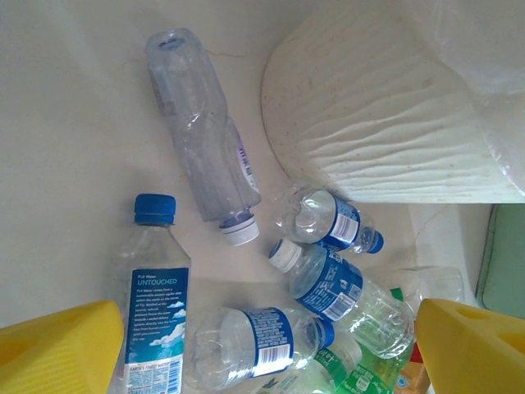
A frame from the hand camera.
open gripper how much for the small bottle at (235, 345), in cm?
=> 5.3 centimetres
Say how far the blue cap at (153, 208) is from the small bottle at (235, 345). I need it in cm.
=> 12.4 centimetres
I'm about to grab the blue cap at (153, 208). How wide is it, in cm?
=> 2.9 centimetres
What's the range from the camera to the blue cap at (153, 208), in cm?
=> 23.9 centimetres
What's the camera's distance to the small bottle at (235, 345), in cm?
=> 25.3 centimetres
